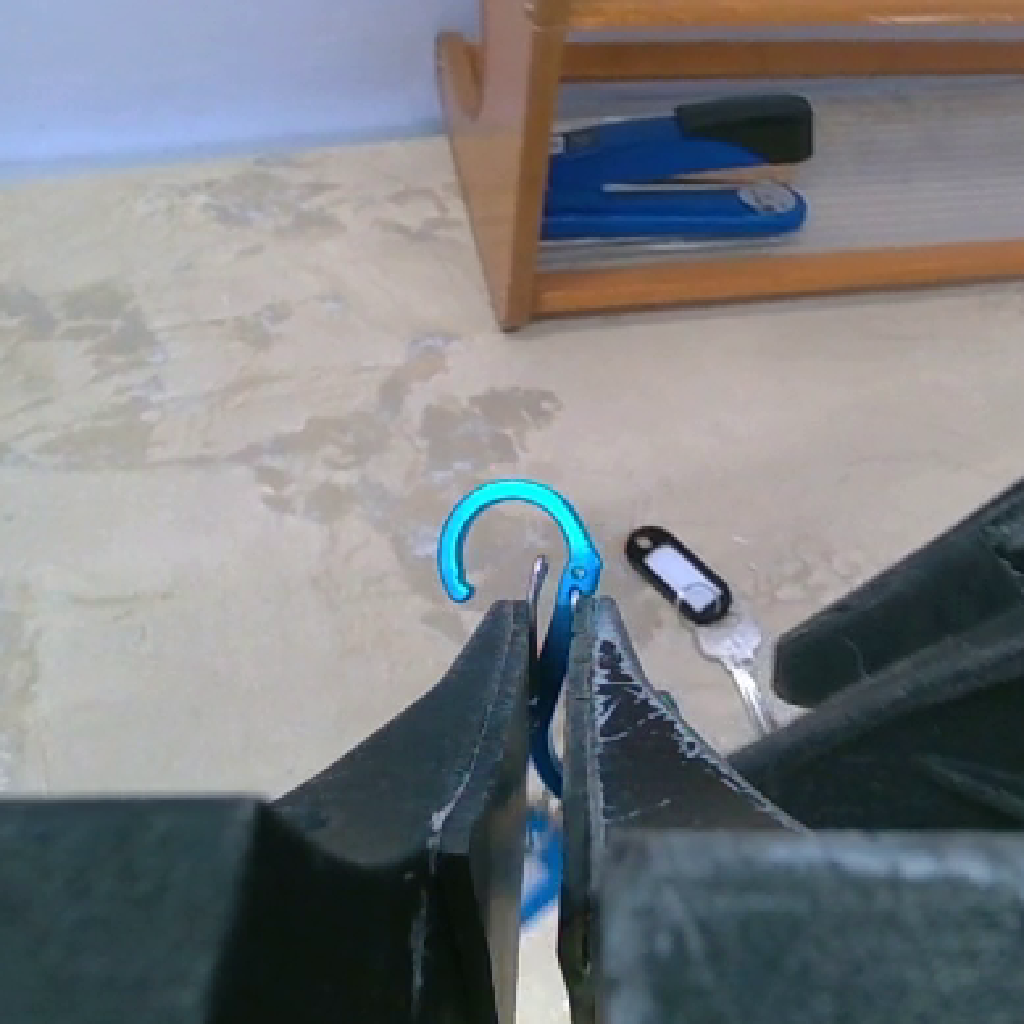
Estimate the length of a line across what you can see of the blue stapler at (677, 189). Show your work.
Real span: about 6.0 cm
Endpoints: (676, 110), (678, 239)
Span in pixels = sqrt((678 - 676)^2 + (239 - 110)^2) = 129 px
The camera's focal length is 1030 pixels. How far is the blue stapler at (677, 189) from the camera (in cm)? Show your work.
Distance from the camera = focal length * real span / span in pixels = 1030 * 6.0 / 129 = 47.9 cm
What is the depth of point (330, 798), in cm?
7.7
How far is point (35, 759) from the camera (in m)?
0.321
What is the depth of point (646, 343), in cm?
46.6
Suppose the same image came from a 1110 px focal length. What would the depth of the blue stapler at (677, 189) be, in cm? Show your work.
Distance from the camera = focal length * real span / span in pixels = 1110 * 6.0 / 129 = 51.6 cm
